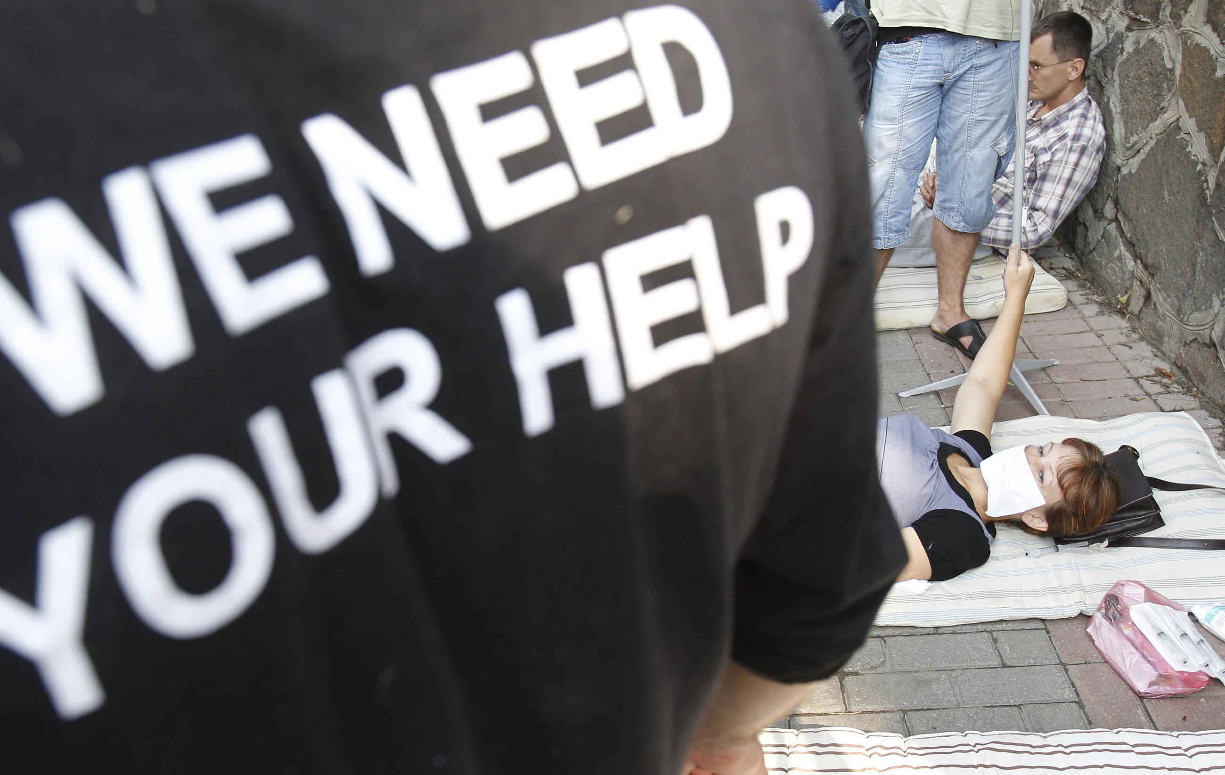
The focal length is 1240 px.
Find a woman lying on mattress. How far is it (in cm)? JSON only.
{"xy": [981, 480], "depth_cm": 290.7}
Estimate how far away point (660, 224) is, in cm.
117.2
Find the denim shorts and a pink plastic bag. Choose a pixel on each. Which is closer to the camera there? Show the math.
Denim shorts: at (944, 113), depth ≈ 331.0 cm
Pink plastic bag: at (1137, 645), depth ≈ 250.8 cm
Compare the depths: 250.8 < 331.0
Closer to the camera: pink plastic bag
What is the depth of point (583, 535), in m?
1.169
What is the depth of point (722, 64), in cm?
118.7
